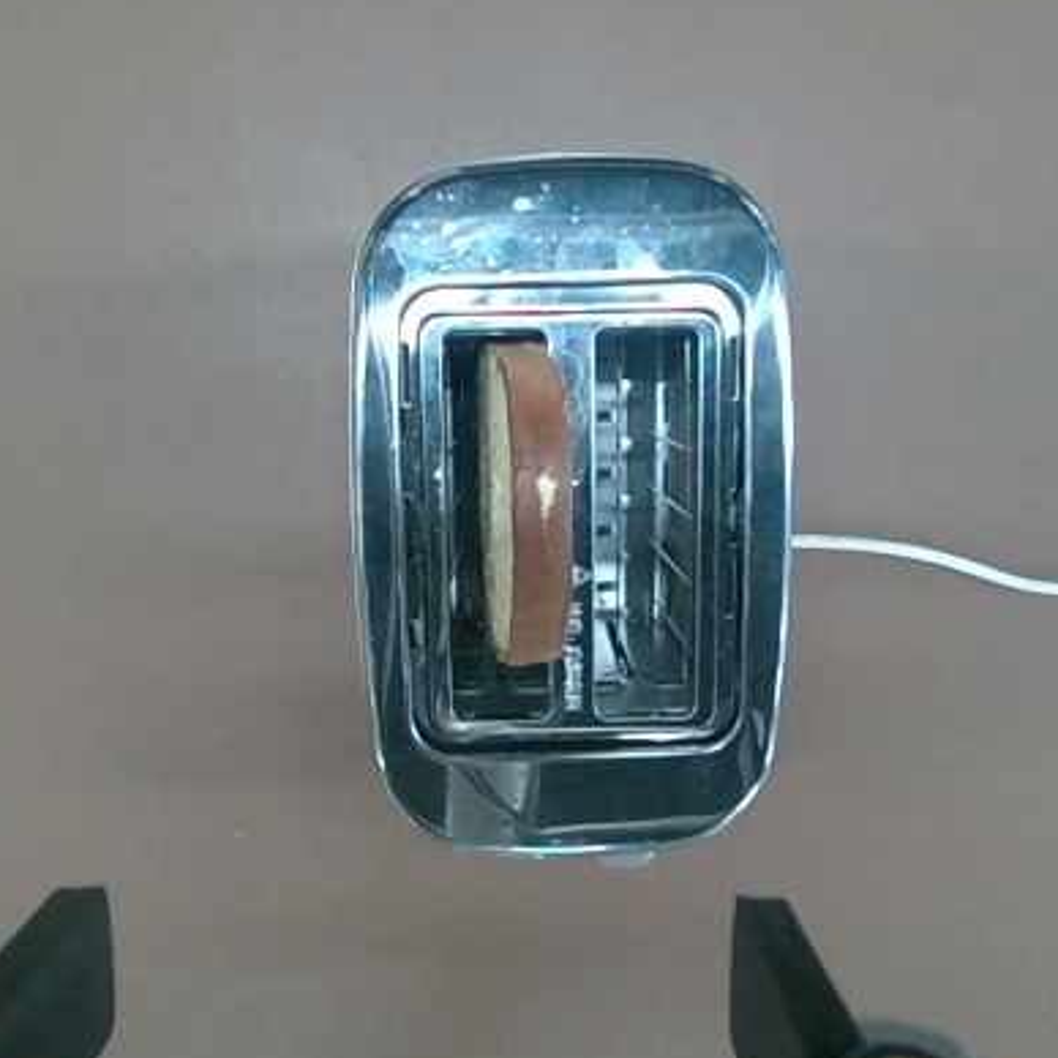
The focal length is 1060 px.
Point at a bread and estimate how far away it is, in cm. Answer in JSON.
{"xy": [524, 396], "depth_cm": 31.9}
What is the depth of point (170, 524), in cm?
55.6
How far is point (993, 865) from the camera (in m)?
0.58
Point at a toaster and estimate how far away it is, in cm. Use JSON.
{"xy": [609, 279], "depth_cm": 35.7}
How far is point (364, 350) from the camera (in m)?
0.36
